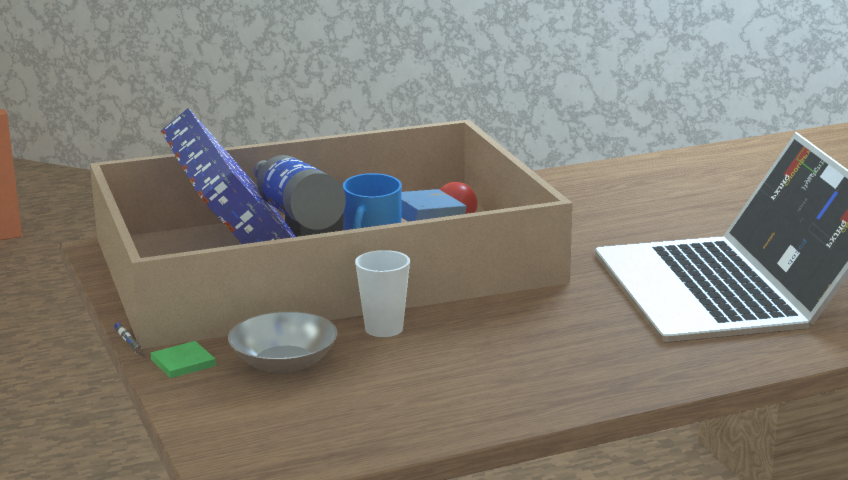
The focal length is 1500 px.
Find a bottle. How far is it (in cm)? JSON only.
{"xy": [300, 191], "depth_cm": 198.0}
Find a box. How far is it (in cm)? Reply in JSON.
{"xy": [429, 205], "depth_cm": 213.9}
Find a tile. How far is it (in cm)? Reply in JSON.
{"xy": [183, 359], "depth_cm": 186.4}
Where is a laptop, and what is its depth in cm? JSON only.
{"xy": [751, 261], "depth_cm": 212.2}
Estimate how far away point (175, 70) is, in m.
4.976
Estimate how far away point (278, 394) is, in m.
1.798
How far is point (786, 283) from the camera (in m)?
2.024
